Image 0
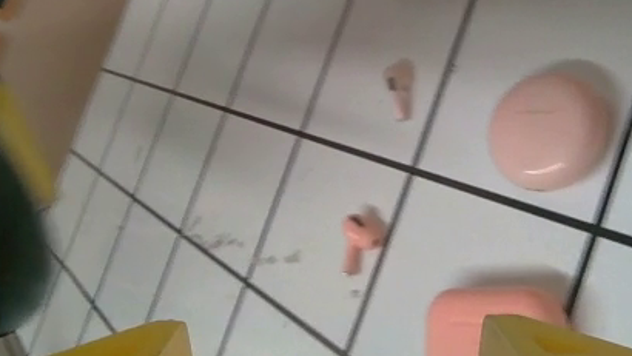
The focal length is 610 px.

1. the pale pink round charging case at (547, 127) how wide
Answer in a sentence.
Width-wise, the pale pink round charging case at (547, 127) comes in at 4.8 centimeters.
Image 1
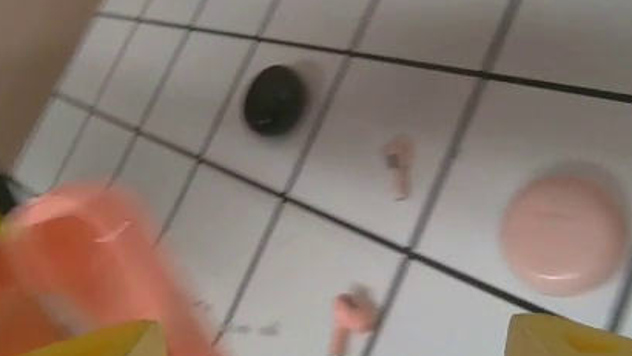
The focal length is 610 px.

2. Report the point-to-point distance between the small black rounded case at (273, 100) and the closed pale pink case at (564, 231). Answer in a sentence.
The distance separating the small black rounded case at (273, 100) and the closed pale pink case at (564, 231) is roughly 20.6 centimeters.
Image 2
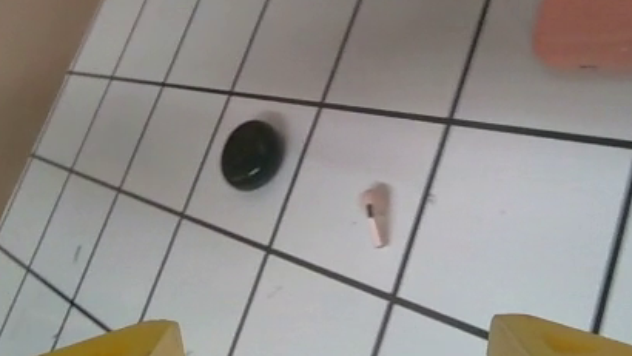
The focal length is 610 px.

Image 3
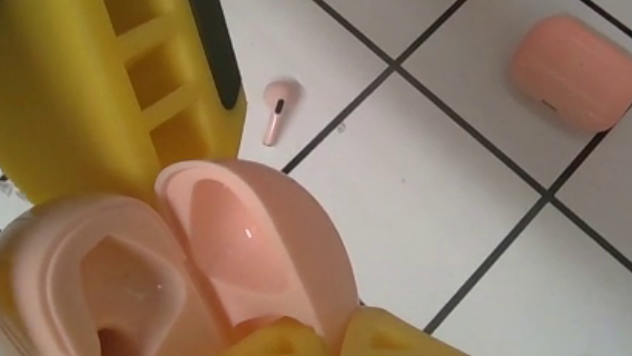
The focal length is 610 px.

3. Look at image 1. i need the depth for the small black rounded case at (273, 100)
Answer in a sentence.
By my estimate, the small black rounded case at (273, 100) is 39.2 centimeters from the camera.
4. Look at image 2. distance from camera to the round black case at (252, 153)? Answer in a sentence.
The distance between the lens and the round black case at (252, 153) is 40.6 centimeters.
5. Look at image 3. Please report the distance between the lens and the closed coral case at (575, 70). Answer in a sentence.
Measured from the camera, the closed coral case at (575, 70) is 29.3 centimeters away.
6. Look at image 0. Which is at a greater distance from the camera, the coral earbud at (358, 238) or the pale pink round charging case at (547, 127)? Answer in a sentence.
Of the coral earbud at (358, 238) and the pale pink round charging case at (547, 127), the camera is farther from the coral earbud.
